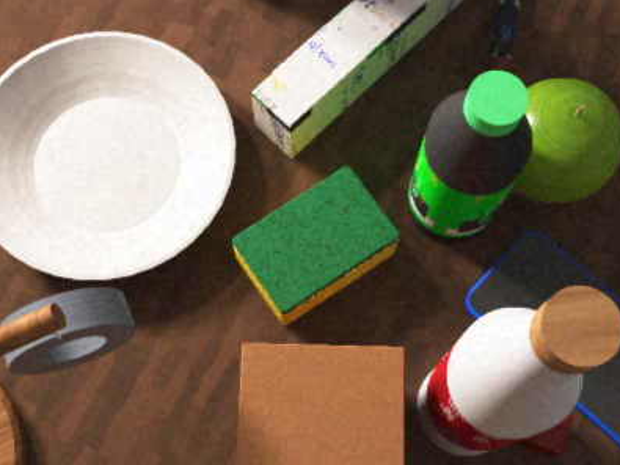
Q1. how far apart the marker at (x=506, y=18) and the box at (x=366, y=38)
A1. 4.4 inches

Q2. what is distance of the point at (x=292, y=366) to the camera
A2. 16.9 inches

Q3. What distance is the bottle at (x=518, y=371) from the camera at?
A3. 13.3 inches

Q4. Quick one: depth of the box at (x=366, y=38)?
A4. 21.5 inches

Q5. Give the depth of the marker at (x=506, y=18) relative to the camera.
A5. 23.3 inches

Q6. how far away is the point at (x=262, y=332) from the bottle at (x=518, y=371)
A6. 8.9 inches

Q7. How far away from the viewer does the point at (x=595, y=135) sit?
A7. 19.7 inches

Q8. From where this photo was taken, how far away is the point at (x=196, y=128)?
A8. 22.3 inches

